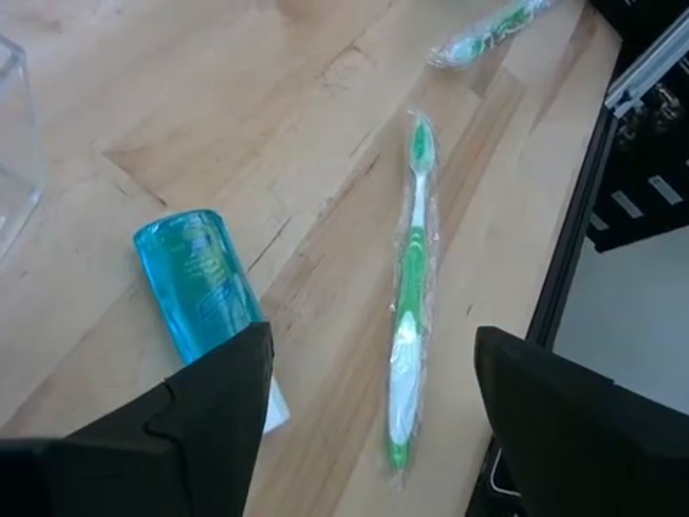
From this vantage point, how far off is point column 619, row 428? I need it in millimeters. 62 mm
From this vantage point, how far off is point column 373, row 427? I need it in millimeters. 211 mm
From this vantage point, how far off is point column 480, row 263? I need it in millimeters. 273 mm
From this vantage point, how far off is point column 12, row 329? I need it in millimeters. 158 mm
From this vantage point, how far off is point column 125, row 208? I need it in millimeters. 189 mm
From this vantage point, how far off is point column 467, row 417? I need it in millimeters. 236 mm
